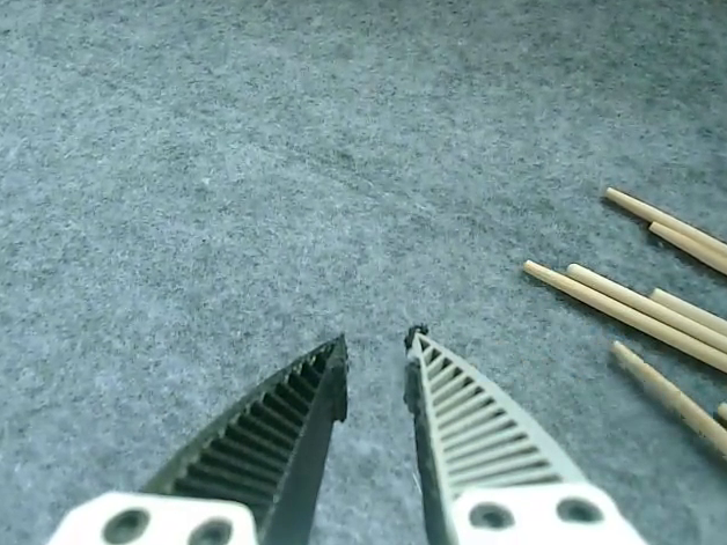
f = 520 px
nearer the camera, the spot at (36, 100) or the spot at (366, 494): The spot at (366, 494).
the spot at (258, 220) distance from viewpoint: 8 inches.
the spot at (710, 336) camera depth: 7 inches.
3D dist the spot at (245, 61) to the spot at (710, 336): 9 inches.
the spot at (245, 61) observed depth: 10 inches.
